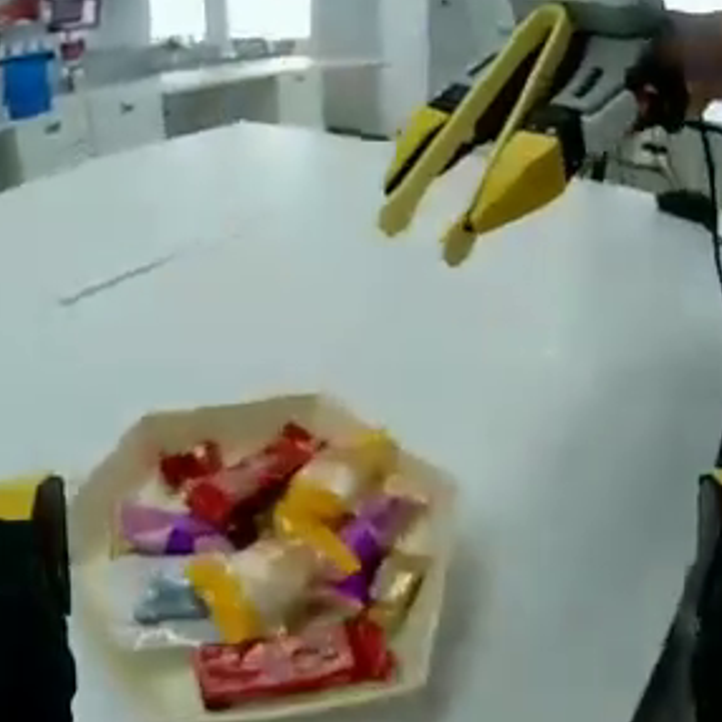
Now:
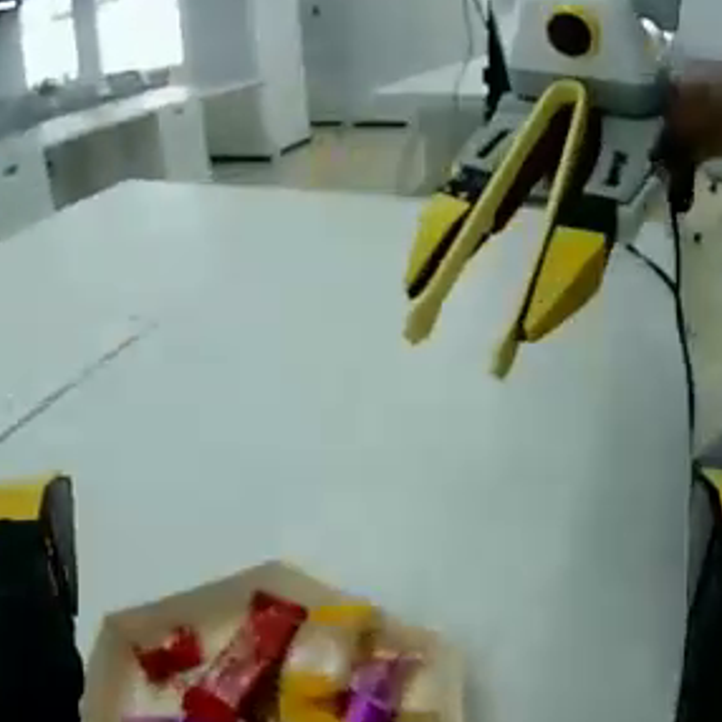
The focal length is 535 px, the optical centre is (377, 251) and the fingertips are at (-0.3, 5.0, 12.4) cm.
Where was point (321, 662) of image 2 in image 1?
[331, 481]
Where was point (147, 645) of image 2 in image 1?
[172, 450]
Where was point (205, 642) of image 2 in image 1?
[227, 457]
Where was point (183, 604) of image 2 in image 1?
[216, 419]
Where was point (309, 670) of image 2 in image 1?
[317, 484]
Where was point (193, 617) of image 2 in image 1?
[222, 433]
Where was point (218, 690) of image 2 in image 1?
[223, 484]
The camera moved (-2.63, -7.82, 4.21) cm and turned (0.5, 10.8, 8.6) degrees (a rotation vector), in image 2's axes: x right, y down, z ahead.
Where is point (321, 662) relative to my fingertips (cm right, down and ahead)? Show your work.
Same point in image 1: (331, 481)
Lens distortion: too large to triangulate
Estimated depth ≈ 20.5 cm
Right of the camera ≈ -2.7 cm
Down from the camera ≈ 20.2 cm
Offset = (right, down, depth) - fingertips = (-2.7, 20.2, 20.5) - (-0.3, 5.0, 12.4) = (-2.4, 15.2, 8.1) cm
Would closing now pinch that exact spot? no
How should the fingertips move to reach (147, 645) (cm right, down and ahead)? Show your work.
Same point in image 1: (172, 450)
Lens distortion: too large to triangulate
Estimated depth ≈ 22.4 cm
Right of the camera ≈ -13.2 cm
Down from the camera ≈ 22.6 cm
Offset = (right, down, depth) - fingertips = (-13.2, 22.6, 22.4) - (-0.3, 5.0, 12.4) = (-12.9, 17.6, 10.0) cm
Would closing now pinch that exact spot? no
